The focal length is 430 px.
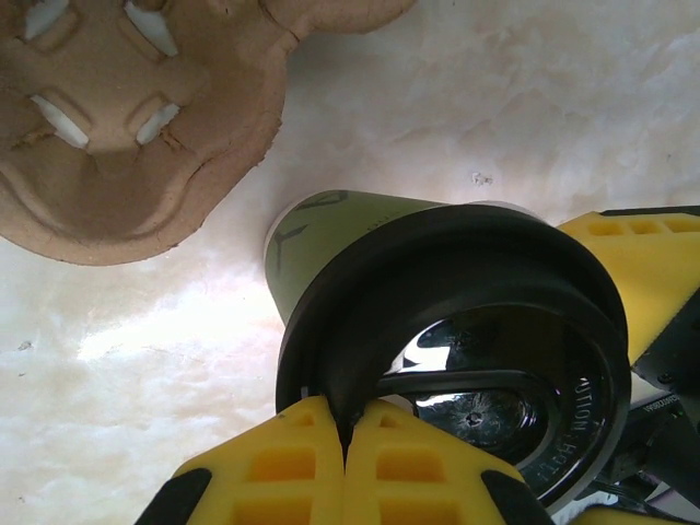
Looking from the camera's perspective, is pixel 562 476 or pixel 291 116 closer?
pixel 562 476

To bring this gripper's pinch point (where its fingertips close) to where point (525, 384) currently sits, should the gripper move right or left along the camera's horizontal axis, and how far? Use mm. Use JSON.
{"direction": "right", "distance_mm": 39}

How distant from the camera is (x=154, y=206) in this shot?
0.477 ft

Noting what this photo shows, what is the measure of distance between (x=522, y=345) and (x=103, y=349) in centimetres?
17.9

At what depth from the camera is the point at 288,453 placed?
0.072 metres

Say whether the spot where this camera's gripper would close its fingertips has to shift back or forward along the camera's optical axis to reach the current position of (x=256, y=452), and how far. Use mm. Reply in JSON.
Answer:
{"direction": "back", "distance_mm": 23}

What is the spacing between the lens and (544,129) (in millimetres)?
239

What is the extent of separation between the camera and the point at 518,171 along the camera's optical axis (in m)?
0.242

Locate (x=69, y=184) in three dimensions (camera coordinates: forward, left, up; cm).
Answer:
(14.8, 9.5, 2.9)

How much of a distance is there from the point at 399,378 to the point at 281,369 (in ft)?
0.089

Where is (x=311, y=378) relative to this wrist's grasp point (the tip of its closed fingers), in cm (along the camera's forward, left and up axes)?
(0.4, 0.8, 0.9)

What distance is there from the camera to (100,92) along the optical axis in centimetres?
15.9

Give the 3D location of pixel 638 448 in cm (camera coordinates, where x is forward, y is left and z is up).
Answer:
(37.2, -25.8, -16.0)

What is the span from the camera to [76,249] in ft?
0.445

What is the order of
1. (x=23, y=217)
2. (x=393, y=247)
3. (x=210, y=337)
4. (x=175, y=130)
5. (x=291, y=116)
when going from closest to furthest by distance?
(x=393, y=247), (x=23, y=217), (x=175, y=130), (x=291, y=116), (x=210, y=337)

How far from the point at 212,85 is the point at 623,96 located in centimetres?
23.5

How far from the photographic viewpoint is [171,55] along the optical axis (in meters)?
0.164

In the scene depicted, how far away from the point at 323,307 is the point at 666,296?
121 millimetres

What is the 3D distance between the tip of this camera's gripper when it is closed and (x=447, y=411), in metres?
0.023

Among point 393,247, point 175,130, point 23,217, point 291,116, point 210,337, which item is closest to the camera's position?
point 393,247

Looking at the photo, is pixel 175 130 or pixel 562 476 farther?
pixel 175 130

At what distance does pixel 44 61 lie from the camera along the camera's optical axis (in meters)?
0.150

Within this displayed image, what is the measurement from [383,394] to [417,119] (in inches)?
6.33

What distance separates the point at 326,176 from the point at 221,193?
2.78 inches

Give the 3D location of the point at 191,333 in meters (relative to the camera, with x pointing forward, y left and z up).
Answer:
(0.205, 0.072, -0.032)

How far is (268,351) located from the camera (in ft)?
0.732

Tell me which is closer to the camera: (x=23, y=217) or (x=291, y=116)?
(x=23, y=217)
